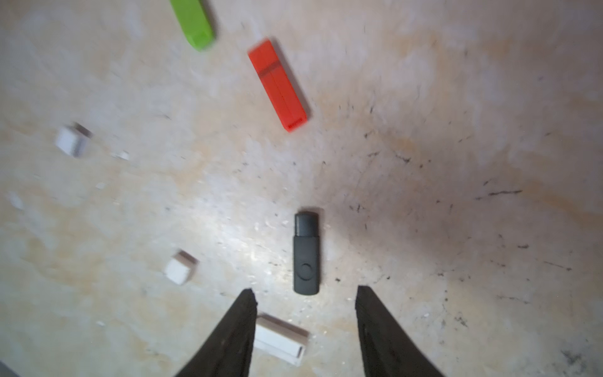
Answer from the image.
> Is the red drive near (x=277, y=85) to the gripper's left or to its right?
Left
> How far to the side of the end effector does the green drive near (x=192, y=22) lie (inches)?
3.0 inches to the left
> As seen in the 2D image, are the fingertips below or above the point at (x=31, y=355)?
Above
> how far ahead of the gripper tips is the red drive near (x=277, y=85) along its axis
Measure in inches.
Approx. 3.5 inches
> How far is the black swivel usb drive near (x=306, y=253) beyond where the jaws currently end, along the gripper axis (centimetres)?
Approx. 4.9 centimetres
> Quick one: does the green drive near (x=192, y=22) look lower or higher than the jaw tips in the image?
Higher
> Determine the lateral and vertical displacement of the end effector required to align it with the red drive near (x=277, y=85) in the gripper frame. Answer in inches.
0.7 inches to the left, 3.2 inches up
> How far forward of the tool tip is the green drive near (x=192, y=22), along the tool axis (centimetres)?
Approx. 11.0 centimetres
